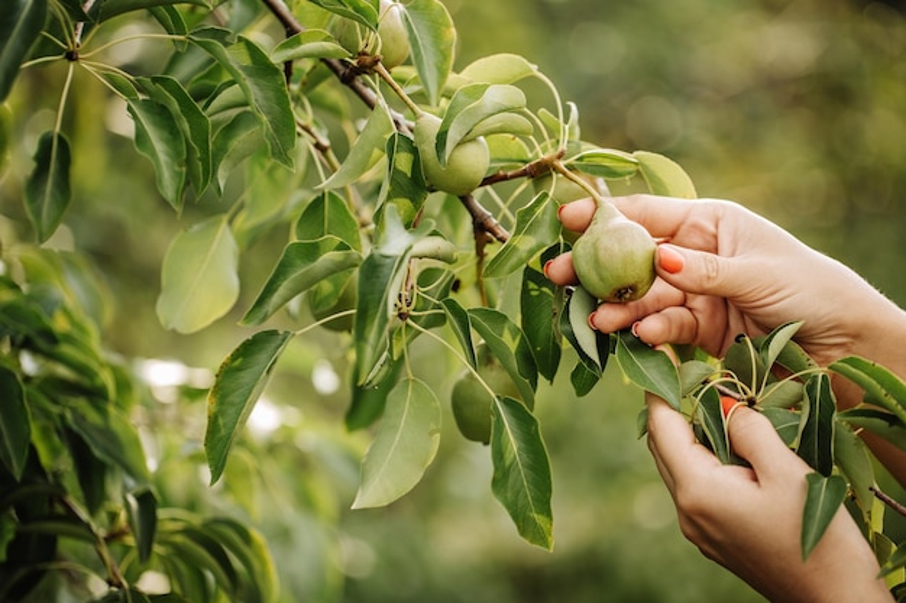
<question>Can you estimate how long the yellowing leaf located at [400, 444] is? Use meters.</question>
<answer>0.072 meters.</answer>
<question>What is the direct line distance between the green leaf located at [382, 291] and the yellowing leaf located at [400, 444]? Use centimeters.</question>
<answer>12.7 centimeters.</answer>
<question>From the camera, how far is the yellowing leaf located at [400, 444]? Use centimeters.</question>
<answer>76.6 centimeters.</answer>
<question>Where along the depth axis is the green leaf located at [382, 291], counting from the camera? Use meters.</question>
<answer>0.668 meters.</answer>
